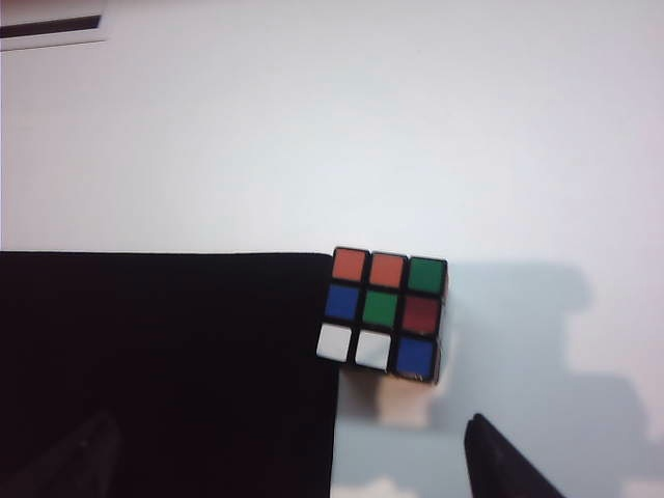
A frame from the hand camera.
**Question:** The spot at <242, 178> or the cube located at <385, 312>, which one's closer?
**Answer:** the cube located at <385, 312>

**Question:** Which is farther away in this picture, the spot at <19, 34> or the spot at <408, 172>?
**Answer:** the spot at <19, 34>

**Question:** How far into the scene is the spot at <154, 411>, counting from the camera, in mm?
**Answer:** 297 mm

